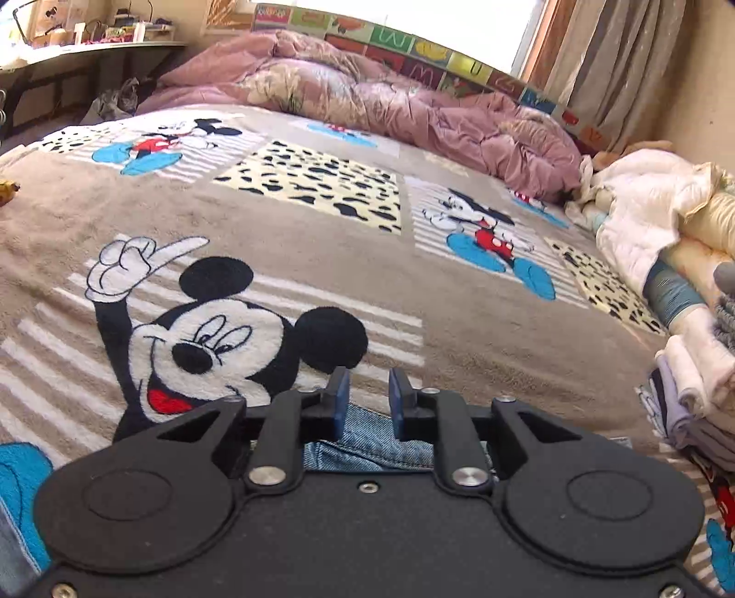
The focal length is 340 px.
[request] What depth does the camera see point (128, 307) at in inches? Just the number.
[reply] 8.0
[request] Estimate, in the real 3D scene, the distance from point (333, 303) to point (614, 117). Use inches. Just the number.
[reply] 65.8
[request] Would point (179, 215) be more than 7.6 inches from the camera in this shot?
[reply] Yes.
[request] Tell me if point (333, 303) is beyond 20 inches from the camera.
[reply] No.
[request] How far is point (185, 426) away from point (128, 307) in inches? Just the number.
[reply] 7.2
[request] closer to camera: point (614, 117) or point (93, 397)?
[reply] point (93, 397)
